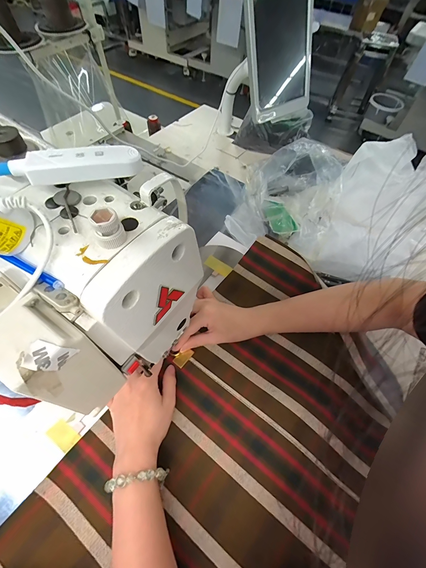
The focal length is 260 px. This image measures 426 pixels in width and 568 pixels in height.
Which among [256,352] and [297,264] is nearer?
[256,352]

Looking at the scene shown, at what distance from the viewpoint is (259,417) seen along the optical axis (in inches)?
13.58

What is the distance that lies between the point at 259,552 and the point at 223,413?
0.140m

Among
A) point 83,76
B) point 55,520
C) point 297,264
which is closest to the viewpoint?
point 55,520

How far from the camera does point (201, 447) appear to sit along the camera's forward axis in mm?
330

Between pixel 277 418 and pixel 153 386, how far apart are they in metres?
0.169

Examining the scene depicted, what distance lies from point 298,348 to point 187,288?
0.823ft

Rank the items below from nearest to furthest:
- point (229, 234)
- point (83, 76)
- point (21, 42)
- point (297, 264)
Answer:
point (297, 264)
point (229, 234)
point (21, 42)
point (83, 76)

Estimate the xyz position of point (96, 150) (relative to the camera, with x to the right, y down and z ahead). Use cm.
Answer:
(-8.4, -9.7, 19.0)

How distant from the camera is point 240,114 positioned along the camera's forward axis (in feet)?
2.437

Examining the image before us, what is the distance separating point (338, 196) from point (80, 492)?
1.983ft

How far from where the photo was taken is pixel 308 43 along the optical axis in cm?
49.0

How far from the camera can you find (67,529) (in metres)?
0.286

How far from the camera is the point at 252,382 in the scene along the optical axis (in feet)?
1.228

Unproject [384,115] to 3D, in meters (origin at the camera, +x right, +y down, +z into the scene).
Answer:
(1.443, -1.418, 2.197)

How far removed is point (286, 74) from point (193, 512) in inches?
29.74

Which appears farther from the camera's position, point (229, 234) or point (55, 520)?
point (229, 234)

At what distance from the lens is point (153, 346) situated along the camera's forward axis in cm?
30.8

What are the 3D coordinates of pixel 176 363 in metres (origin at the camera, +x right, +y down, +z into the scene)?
(-0.054, 0.117, 0.385)

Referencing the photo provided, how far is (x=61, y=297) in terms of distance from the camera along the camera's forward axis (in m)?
0.164

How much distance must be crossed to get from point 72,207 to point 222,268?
0.319 m

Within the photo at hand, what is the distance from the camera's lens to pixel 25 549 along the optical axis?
27.0 centimetres

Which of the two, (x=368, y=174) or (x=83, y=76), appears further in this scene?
(x=83, y=76)
